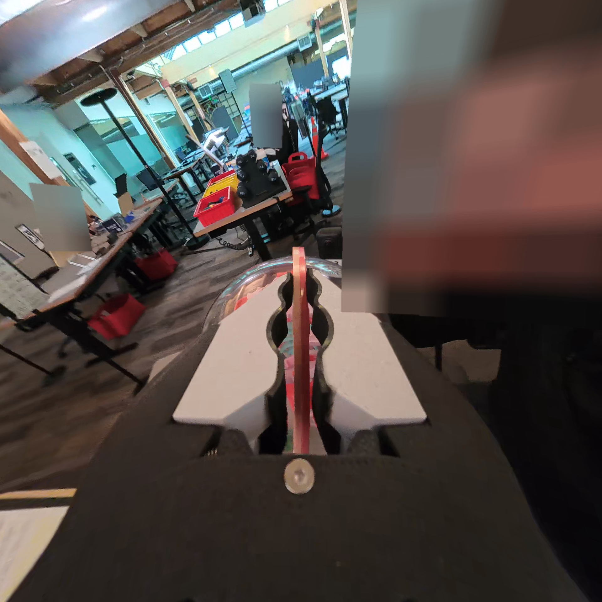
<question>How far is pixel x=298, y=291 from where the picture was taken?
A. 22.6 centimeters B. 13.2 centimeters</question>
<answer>B. 13.2 centimeters</answer>
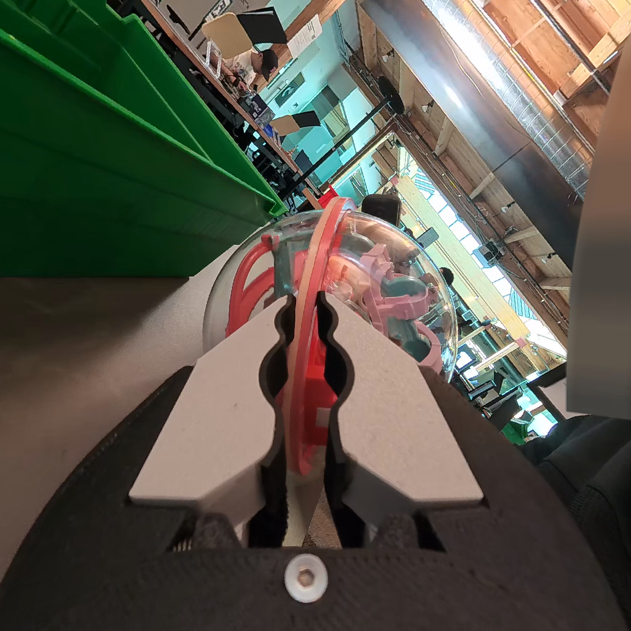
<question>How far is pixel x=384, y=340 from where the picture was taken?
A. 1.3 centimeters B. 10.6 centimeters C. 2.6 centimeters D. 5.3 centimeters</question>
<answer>B. 10.6 centimeters</answer>
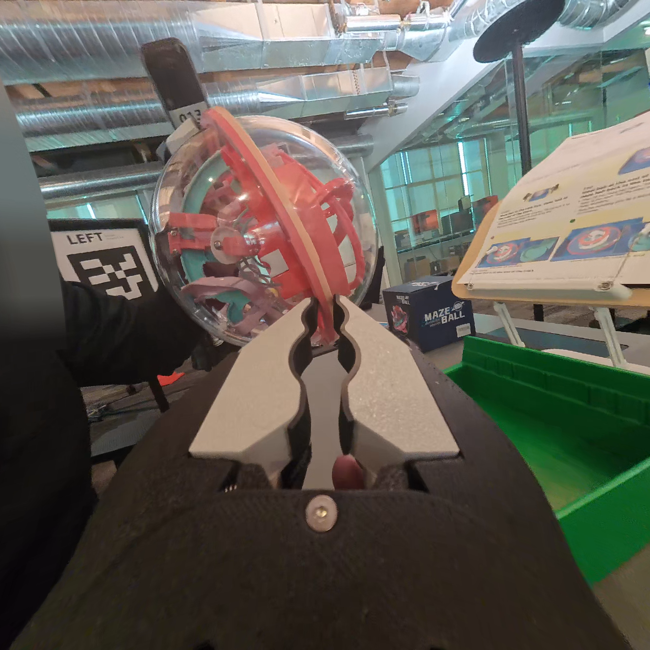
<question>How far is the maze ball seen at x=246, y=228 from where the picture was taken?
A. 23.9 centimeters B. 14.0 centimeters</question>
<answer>B. 14.0 centimeters</answer>
